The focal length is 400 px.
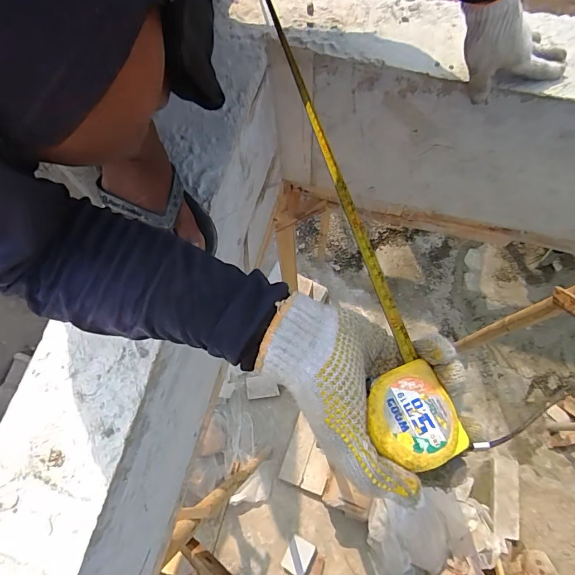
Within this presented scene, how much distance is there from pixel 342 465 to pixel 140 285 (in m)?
0.178

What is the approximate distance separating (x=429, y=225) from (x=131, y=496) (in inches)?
32.60

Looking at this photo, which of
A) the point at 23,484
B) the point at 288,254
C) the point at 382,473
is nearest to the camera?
the point at 382,473

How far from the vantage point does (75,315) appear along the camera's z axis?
0.284m

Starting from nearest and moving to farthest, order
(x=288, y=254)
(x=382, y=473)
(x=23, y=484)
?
(x=382, y=473)
(x=23, y=484)
(x=288, y=254)

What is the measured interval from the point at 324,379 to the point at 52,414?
14.32 inches

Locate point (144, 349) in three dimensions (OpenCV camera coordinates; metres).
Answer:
(-0.169, 0.074, 0.475)

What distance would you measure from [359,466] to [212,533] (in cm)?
233.9

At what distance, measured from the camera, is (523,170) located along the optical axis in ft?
2.238

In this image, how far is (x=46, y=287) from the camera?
0.891 feet

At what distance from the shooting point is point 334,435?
0.248m

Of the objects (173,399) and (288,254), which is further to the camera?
(288,254)

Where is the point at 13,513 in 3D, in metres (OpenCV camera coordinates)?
(-0.290, 0.240, 0.427)

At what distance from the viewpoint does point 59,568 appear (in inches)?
15.99

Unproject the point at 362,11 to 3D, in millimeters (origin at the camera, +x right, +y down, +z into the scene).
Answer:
(114, -423, 616)

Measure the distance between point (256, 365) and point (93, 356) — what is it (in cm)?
28.9

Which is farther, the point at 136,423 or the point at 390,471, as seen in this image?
the point at 136,423

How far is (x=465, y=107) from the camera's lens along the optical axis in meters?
0.581

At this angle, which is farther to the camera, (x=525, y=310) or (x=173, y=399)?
(x=525, y=310)

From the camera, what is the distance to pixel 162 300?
0.916ft

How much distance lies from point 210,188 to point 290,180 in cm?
41.8

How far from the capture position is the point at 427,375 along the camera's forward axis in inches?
10.94

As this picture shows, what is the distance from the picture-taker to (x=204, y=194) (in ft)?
1.765
